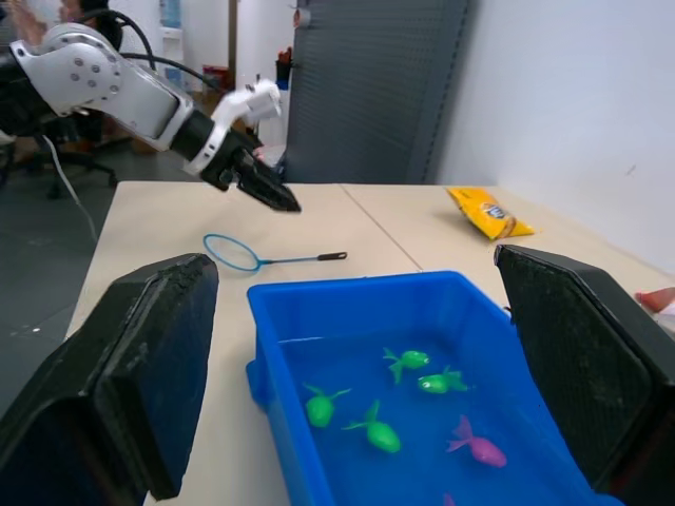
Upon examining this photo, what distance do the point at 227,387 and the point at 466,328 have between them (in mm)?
206

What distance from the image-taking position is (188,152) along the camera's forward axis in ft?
1.323

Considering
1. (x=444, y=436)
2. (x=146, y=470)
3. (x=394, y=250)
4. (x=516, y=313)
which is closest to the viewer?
(x=146, y=470)

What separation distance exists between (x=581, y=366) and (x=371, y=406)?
260 millimetres

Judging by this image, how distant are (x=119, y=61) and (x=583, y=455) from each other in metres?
0.406

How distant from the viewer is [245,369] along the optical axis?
1.077 ft

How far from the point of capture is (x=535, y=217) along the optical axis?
2.590 feet

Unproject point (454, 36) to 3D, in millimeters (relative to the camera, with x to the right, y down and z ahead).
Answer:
(260, -480, 922)

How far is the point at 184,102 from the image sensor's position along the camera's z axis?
15.07 inches

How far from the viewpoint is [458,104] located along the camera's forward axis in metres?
0.977

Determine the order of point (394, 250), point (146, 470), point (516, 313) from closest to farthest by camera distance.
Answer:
point (146, 470), point (516, 313), point (394, 250)

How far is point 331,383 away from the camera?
32.2 centimetres

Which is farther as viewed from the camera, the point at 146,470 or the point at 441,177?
the point at 441,177

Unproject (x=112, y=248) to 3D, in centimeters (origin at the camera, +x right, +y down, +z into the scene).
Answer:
(-25.7, -0.2, 46.6)

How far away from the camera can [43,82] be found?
1.068 ft

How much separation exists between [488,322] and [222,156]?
0.967ft

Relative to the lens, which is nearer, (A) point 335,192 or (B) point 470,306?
(B) point 470,306

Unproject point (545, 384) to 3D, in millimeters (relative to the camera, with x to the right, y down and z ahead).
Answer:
(40, 26, 80)

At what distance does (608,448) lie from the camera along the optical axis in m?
0.064

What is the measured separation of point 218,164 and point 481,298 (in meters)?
0.283

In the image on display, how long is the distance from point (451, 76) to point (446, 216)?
42.2 centimetres

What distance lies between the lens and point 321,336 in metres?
0.346
